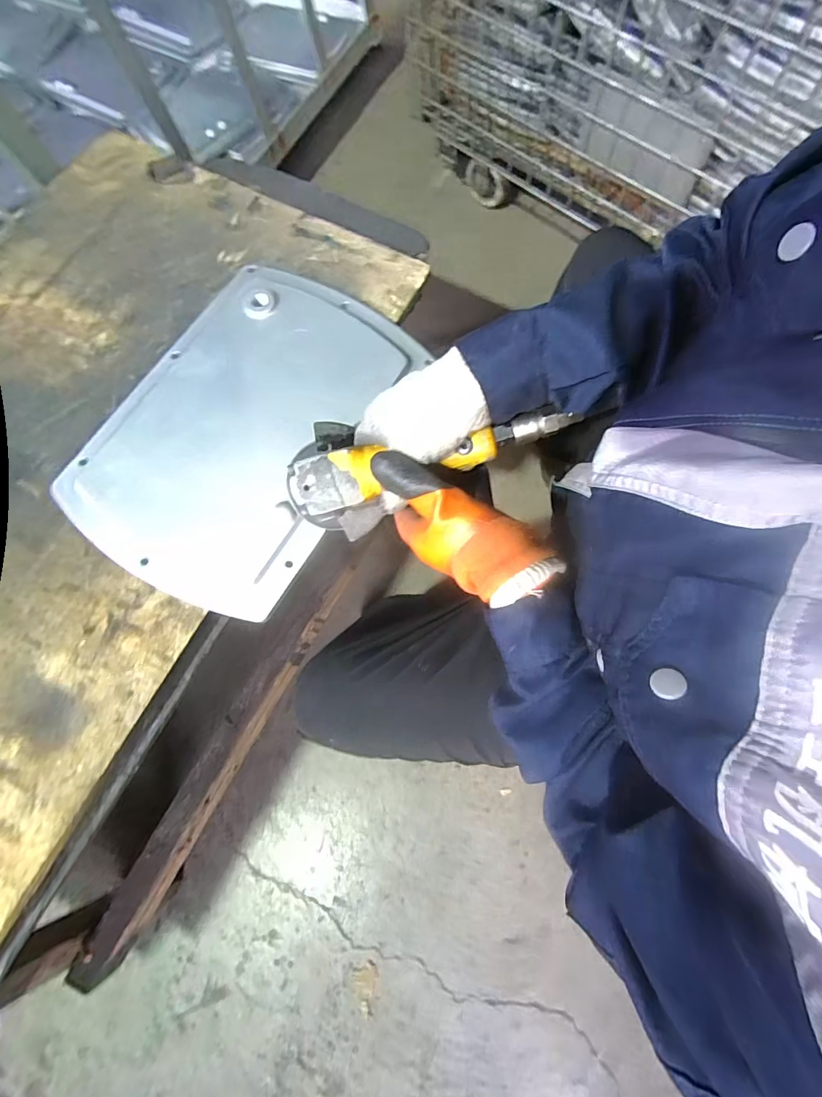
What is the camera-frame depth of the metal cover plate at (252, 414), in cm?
45.8
